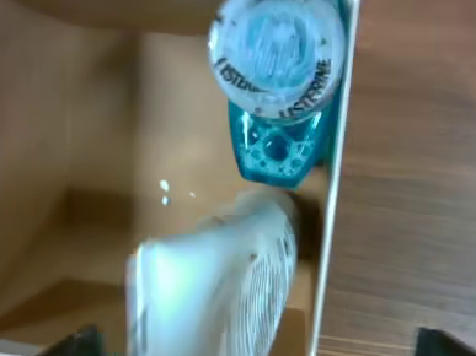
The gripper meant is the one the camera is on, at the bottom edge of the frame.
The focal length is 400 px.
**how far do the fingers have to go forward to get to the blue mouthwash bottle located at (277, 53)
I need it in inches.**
1.7 in.

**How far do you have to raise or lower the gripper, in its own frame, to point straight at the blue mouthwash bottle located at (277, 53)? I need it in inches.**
Up by 2.4 in.

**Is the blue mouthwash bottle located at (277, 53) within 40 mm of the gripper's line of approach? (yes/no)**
No.

